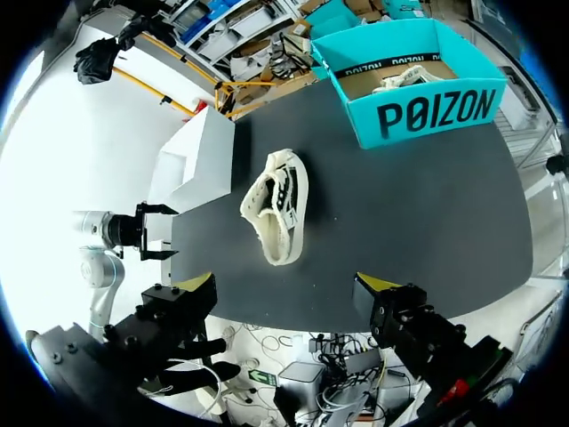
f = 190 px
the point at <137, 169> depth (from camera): 1227mm.
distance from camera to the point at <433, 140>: 291mm.
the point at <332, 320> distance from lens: 328mm.
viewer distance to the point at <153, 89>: 902mm.
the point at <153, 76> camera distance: 1244mm.
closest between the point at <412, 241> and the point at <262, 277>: The point at <412, 241>.
